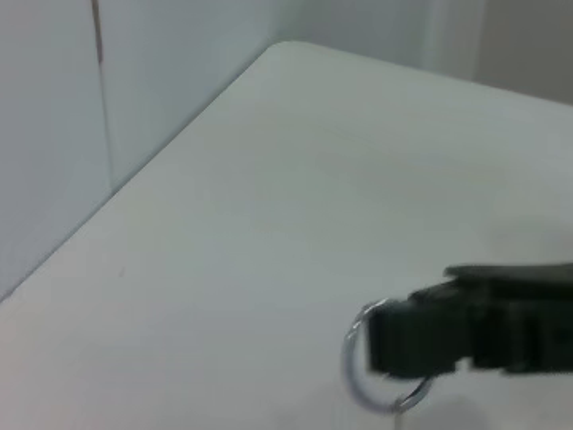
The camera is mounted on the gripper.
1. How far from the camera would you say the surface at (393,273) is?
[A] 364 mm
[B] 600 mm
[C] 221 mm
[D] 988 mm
[B]
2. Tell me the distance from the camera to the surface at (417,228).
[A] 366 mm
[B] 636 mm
[B]
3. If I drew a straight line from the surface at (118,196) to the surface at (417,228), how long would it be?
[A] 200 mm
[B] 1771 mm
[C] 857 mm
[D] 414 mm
[A]
